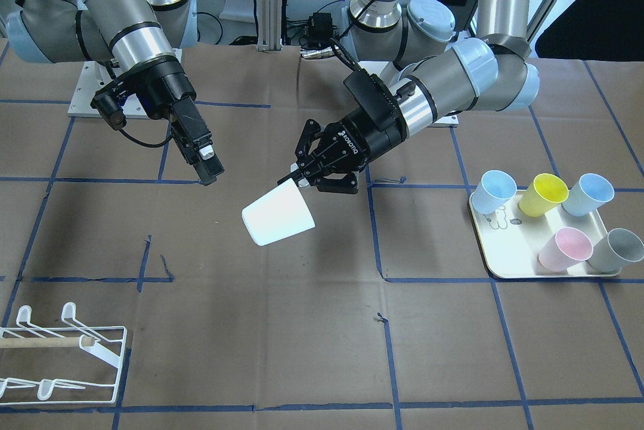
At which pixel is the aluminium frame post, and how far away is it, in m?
(270, 12), 1.094 m
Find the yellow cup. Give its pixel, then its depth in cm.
(545, 192), 94.1 cm
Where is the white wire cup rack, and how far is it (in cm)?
(5, 358), 74.9 cm
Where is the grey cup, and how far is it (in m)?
(619, 247), 0.883 m
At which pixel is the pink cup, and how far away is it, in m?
(569, 246), 0.881 m
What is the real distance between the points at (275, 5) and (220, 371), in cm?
89.1
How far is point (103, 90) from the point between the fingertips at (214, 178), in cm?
18.0
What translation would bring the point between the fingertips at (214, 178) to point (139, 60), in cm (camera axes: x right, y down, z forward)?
-8.6, -15.0, -5.6
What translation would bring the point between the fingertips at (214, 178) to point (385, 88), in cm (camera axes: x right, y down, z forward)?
22.8, -10.1, -9.7
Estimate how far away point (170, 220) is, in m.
0.91
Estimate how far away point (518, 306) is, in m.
0.85
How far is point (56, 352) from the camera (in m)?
0.77
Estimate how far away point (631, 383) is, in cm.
78.9
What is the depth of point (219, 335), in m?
0.79
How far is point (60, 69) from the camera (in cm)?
111.5
